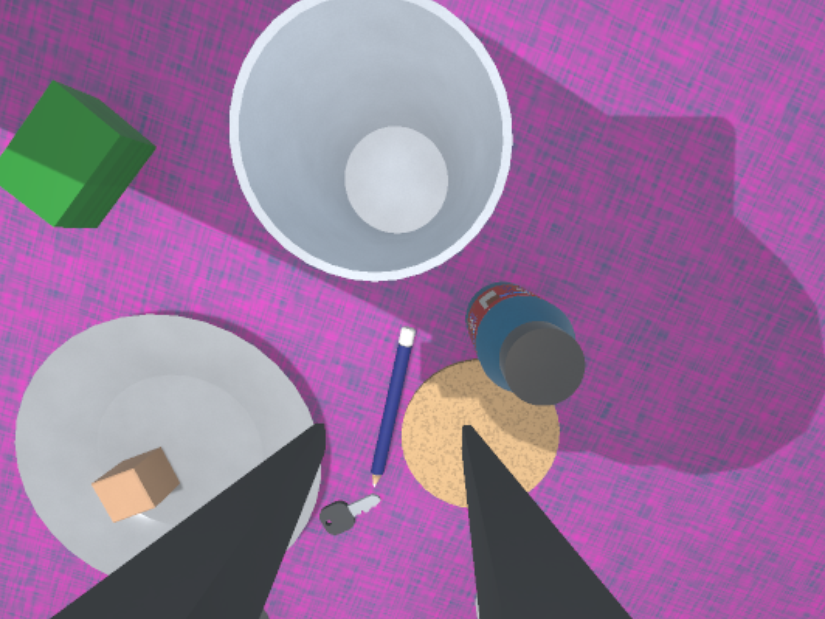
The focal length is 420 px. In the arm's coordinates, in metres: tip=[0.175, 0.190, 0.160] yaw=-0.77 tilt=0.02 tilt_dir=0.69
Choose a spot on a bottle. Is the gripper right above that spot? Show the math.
Bottle: at (524, 343)
Spot straight below the gripper: (411, 340)
Offset right in the picture: about 0.046 m
Offset up in the picture: about 0.022 m
Picture right, in the arm's axes = (cos(yaw), sin(yaw)) = (cos(-0.77), sin(-0.77)) = (0.718, -0.696)
Picture up, in the arm's axes = (-sin(yaw), cos(yaw)) = (0.696, 0.718)
Move = offset right * picture right + offset up * picture up = 0.046 * (0.718, -0.696) + 0.022 * (0.696, 0.718) = (0.048, -0.016) m
Target = tip + move = (0.175, 0.190) + (0.048, -0.016) = (0.223, 0.174) m
Length of the move = sqrt(0.048^2 + (-0.016)^2) = 0.051 m
Lined up (within 0.02 m)? 0.051 >= 0.02, so no
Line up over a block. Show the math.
Block: at (72, 159)
Spot straight below the gripper: (411, 340)
Offset right in the picture: about -0.163 m
Offset up in the picture: about 0.092 m
Picture right, in the arm's axes = (cos(yaw), sin(yaw)) = (cos(-0.77), sin(-0.77)) = (0.718, -0.696)
Picture up, in the arm's axes = (-sin(yaw), cos(yaw)) = (0.696, 0.718)
Move = offset right * picture right + offset up * picture up = -0.163 * (0.718, -0.696) + 0.092 * (0.696, 0.718) = (-0.053, 0.180) m
Target = tip + move = (0.175, 0.190) + (-0.053, 0.180) = (0.122, 0.370) m
Length of the move = sqrt((-0.053)^2 + 0.180^2) = 0.188 m
Lined up already (within 0.02 m)? 0.188 >= 0.02, so no
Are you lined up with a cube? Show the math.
Cube: at (135, 484)
Spot straight below the gripper: (411, 340)
Offset right in the picture: about -0.148 m
Offset up in the picture: about -0.078 m
Picture right, in the arm's axes = (cos(yaw), sin(yaw)) = (cos(-0.77), sin(-0.77)) = (0.718, -0.696)
Picture up, in the arm's axes = (-sin(yaw), cos(yaw)) = (0.696, 0.718)
Move = offset right * picture right + offset up * picture up = -0.148 * (0.718, -0.696) + (-0.078) * (0.696, 0.718) = (-0.161, 0.047) m
Target = tip + move = (0.175, 0.190) + (-0.161, 0.047) = (0.014, 0.237) m
Length of the move = sqrt((-0.161)^2 + 0.047^2) = 0.168 m
Lined up (within 0.02 m)? 0.168 >= 0.02, so no
